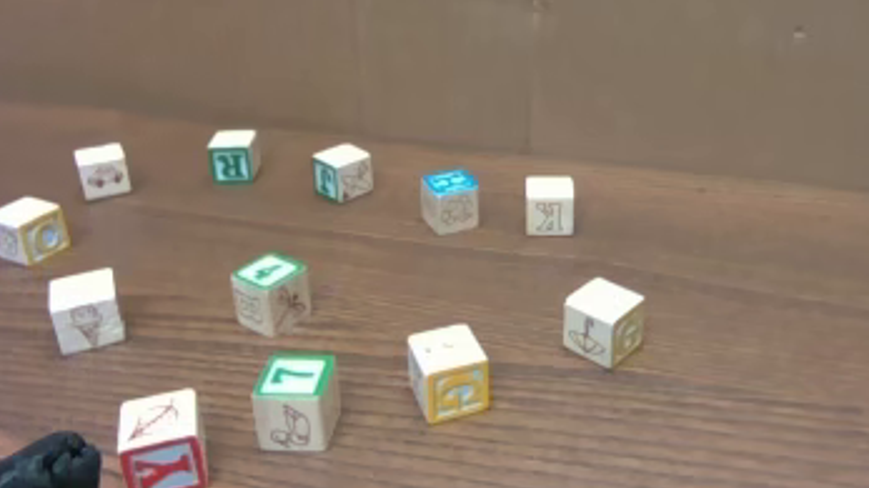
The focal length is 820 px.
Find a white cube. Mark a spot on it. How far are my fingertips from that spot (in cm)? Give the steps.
Where the fingertips would meet: pixel (524, 479), depth ~ 9.5 cm
White cube: pixel (602, 321), depth ~ 39.9 cm
Forward = object depth - fingertip depth = 39.9 - 9.5 = 30.4 cm
Right of the fingertips ~ 3.7 cm
Down from the fingertips ~ 3.4 cm
Distance = sqrt(forward**2 + right**2 + down**2) = sqrt(30.4**2 + 3.7**2 + 3.4**2) = 30.8 cm
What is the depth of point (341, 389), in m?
0.39
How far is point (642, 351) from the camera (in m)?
0.42
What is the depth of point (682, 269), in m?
0.49
